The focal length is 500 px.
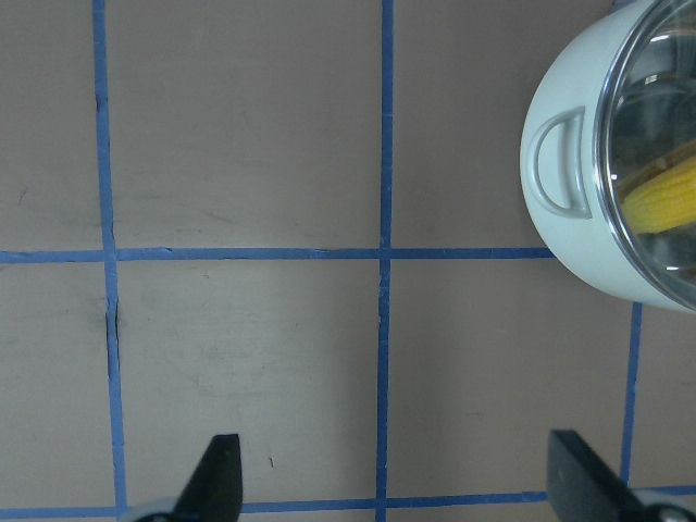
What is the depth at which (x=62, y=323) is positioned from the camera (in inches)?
17.32

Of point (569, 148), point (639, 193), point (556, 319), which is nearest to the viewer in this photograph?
point (569, 148)

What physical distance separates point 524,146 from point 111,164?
34.3cm

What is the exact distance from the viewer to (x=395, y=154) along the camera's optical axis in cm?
44.2

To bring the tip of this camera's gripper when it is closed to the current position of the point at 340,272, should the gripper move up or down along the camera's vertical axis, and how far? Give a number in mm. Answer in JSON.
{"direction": "up", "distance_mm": 48}

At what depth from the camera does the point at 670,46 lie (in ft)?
1.270

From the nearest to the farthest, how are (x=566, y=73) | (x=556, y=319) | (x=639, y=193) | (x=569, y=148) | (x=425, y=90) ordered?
(x=569, y=148) → (x=566, y=73) → (x=639, y=193) → (x=425, y=90) → (x=556, y=319)

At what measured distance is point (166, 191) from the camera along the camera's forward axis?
0.433 metres

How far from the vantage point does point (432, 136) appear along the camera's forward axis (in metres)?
0.442

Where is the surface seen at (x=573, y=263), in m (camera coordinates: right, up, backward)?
(0.170, -0.003, -0.388)

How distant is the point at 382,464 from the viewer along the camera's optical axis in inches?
18.62

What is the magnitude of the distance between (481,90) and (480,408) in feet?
0.951

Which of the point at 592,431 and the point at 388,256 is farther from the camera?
the point at 592,431

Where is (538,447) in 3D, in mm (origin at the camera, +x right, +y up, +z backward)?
(178, -179, -481)

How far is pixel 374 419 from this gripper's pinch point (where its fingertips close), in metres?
0.320

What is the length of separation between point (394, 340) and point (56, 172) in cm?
32.7

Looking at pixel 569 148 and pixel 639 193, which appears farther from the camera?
pixel 639 193

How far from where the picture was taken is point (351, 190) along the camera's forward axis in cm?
44.3

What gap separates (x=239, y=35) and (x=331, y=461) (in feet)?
1.272

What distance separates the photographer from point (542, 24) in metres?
0.437

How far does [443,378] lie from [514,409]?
7.6cm

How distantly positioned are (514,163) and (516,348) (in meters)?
0.170

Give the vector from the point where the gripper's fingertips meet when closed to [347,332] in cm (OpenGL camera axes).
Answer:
(-1.7, -0.7, -29.6)

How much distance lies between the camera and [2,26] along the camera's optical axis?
41.0cm

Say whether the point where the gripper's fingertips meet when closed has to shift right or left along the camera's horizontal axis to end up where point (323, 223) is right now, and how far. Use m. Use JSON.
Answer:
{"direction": "left", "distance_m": 0.038}

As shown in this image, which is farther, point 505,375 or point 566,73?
point 505,375

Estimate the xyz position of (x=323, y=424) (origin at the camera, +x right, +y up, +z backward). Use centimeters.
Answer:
(-2.7, -15.2, -46.5)
